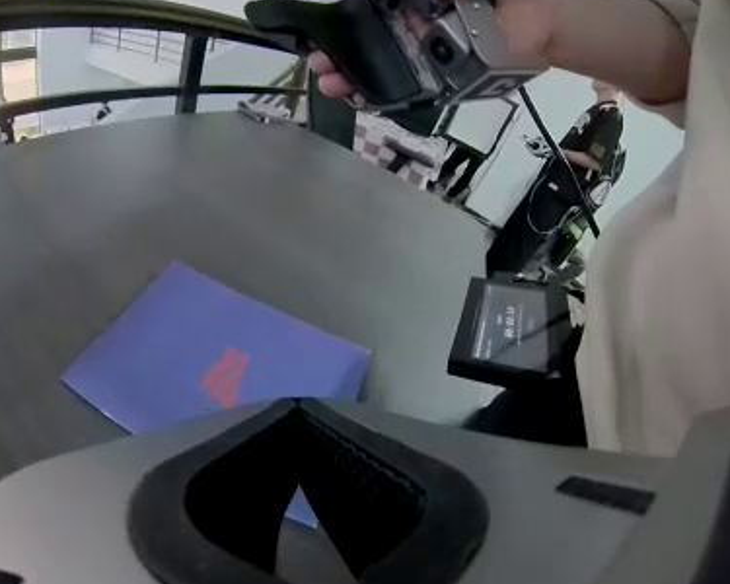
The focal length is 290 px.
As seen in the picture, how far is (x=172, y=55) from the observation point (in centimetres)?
327.6

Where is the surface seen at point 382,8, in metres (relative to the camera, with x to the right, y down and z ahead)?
(0.021, -0.175, 0.138)

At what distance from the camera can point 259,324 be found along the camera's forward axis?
28.0cm

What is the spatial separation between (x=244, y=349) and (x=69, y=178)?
1.289ft

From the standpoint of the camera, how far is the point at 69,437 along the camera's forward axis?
13.4 centimetres

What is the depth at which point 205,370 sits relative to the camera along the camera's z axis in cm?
22.4

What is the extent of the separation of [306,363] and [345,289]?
0.442 feet

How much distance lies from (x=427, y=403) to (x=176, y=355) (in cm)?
25.9

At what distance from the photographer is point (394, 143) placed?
1.38 m

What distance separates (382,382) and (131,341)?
249mm

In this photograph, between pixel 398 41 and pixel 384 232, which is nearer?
pixel 398 41

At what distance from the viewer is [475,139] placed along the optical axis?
200.6 centimetres

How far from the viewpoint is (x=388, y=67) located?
161 mm

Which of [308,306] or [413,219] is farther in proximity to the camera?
[413,219]

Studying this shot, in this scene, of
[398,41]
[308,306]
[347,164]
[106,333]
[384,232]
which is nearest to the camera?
[398,41]

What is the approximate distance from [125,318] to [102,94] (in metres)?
0.69

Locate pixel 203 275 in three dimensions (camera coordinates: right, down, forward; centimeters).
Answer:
(-17.4, -1.5, 28.7)

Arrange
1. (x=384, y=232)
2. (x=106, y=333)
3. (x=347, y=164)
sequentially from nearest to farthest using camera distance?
(x=106, y=333) → (x=384, y=232) → (x=347, y=164)

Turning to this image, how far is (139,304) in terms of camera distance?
228 mm

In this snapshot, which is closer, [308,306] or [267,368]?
[267,368]

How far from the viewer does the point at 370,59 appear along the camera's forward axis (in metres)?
0.16

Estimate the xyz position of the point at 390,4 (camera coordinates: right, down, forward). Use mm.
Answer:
(26, -177, 137)

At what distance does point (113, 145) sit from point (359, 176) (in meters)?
0.56
